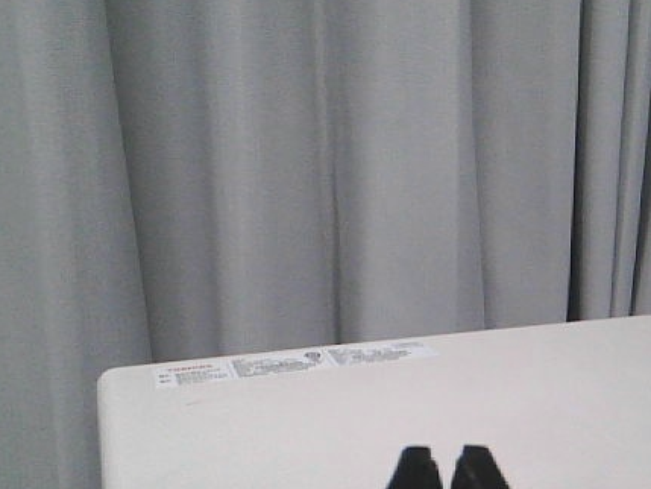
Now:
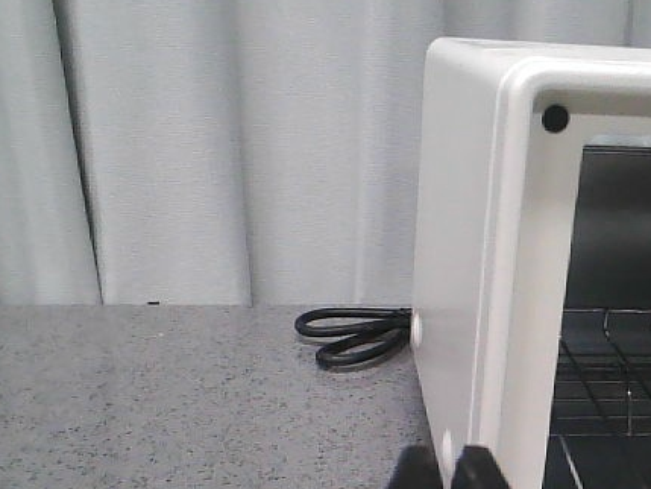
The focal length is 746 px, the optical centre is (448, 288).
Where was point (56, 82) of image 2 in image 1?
out of view
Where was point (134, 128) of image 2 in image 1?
out of view
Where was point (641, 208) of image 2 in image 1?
hidden
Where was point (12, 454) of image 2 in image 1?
out of view
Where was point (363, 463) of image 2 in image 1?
out of view
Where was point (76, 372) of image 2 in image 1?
out of view
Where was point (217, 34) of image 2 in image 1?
out of view
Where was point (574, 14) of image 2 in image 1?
[275, 251]
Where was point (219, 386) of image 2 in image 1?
out of view
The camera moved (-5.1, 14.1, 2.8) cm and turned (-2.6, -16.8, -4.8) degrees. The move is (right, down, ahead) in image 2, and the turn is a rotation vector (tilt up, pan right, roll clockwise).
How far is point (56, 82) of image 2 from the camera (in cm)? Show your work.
In image 1: out of view, so can't triangulate
Depth by eye ~ 51.8 cm
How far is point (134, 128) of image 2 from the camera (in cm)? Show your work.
In image 1: out of view, so can't triangulate
Depth by eye ~ 53.1 cm
